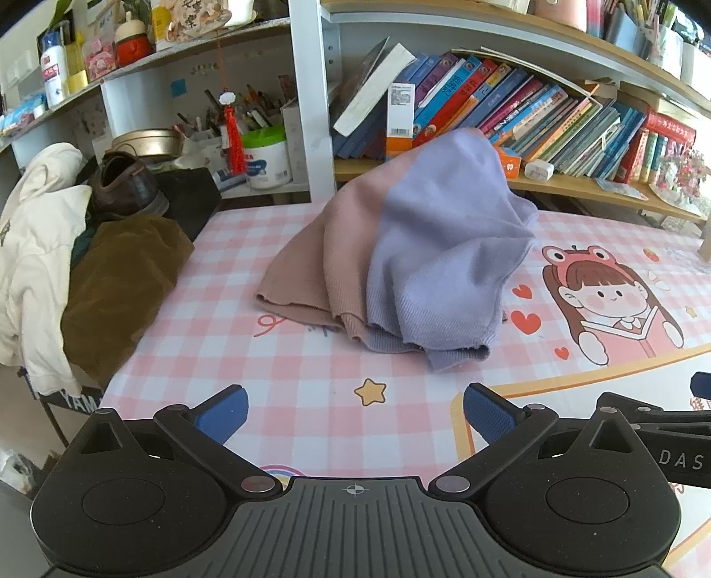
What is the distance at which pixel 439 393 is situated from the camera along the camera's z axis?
0.845 ft

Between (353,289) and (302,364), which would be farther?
(353,289)

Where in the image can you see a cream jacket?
[35, 249]

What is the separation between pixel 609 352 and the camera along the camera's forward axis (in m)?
0.270

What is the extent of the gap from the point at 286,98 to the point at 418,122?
27.8 cm

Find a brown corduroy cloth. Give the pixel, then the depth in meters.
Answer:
[121,283], 0.302 meters

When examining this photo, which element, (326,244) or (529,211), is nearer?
(326,244)

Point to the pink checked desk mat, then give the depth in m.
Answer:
(249,356), 0.293 m

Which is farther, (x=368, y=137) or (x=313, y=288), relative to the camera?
(x=368, y=137)

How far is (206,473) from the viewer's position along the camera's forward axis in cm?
6.2

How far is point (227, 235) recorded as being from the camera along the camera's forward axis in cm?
45.4

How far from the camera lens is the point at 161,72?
21.38 inches

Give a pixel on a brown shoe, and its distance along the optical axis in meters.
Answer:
(124, 182), 0.341 meters

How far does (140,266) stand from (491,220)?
421 mm

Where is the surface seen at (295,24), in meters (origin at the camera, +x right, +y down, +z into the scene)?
(-0.081, -0.373, 0.316)

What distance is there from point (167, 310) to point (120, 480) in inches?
13.44

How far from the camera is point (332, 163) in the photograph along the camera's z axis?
1.540ft

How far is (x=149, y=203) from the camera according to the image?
0.383 metres

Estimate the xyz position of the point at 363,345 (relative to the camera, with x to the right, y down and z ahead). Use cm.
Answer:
(0.6, 3.6, 29.8)

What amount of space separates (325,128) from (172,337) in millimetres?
344

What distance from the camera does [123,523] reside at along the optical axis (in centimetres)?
3.8
